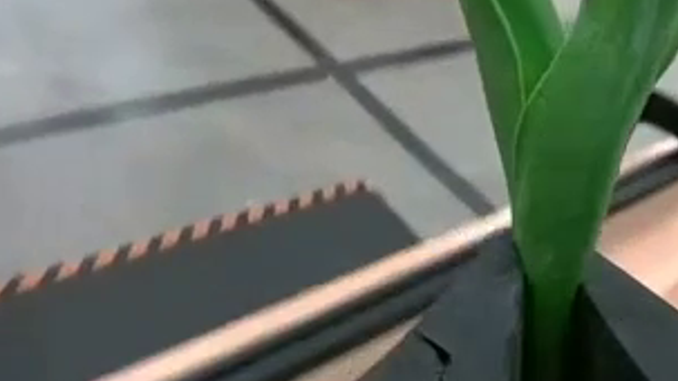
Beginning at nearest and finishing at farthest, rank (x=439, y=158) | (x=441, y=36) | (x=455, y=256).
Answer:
(x=455, y=256), (x=439, y=158), (x=441, y=36)

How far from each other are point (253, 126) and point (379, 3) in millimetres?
895

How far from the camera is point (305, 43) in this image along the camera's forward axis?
2295 mm

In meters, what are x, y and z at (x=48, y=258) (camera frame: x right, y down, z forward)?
(-0.544, 0.128, 1.522)

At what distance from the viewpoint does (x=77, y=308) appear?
143.3cm

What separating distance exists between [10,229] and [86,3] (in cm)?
92.8

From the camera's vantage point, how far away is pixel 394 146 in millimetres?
1965

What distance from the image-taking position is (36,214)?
1.602 meters

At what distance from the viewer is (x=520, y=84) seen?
0.102m

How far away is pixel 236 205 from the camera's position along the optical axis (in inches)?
67.28

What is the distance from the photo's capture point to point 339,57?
2.272 metres

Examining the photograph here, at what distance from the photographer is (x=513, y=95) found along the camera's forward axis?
0.103 meters

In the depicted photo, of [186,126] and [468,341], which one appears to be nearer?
[468,341]

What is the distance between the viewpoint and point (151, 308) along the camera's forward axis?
145.2 cm

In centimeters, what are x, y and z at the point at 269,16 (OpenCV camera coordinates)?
(-21.2, -55.5, 237.6)

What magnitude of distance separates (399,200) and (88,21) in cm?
104.6

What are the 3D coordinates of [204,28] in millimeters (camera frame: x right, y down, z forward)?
(-389, -487, 2259)

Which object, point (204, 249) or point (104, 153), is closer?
point (204, 249)

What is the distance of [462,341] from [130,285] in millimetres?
1479

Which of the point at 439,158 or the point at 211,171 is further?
the point at 439,158

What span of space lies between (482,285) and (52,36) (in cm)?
218.2

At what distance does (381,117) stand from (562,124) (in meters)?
1.979

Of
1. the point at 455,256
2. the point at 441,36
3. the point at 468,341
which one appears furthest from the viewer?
the point at 441,36
